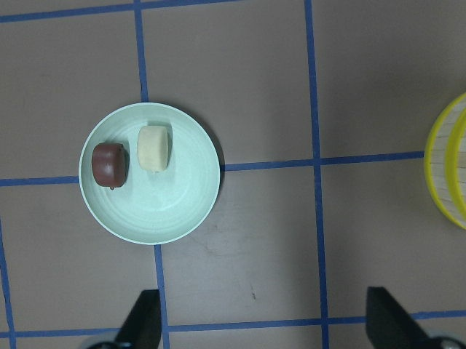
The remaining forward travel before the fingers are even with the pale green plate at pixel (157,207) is 33.8 cm.
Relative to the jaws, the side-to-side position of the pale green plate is 12.7 cm to the left.
